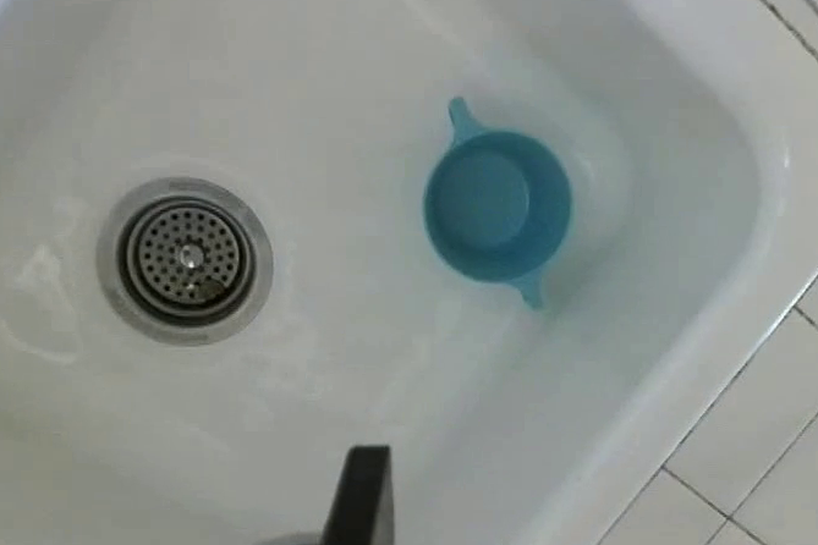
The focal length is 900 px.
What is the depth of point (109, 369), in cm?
60.8
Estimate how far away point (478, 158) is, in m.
0.605
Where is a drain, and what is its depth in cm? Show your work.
Position in the image: (184, 245)
Edges: (98, 261), (270, 261)
Size in pixels = 270 - 98 = 172 px
True size ~ 11.2 cm
Depth = focal length * true size / size in pixels = 900 * 11.2 / 172 = 58.6 cm
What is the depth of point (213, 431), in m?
0.630
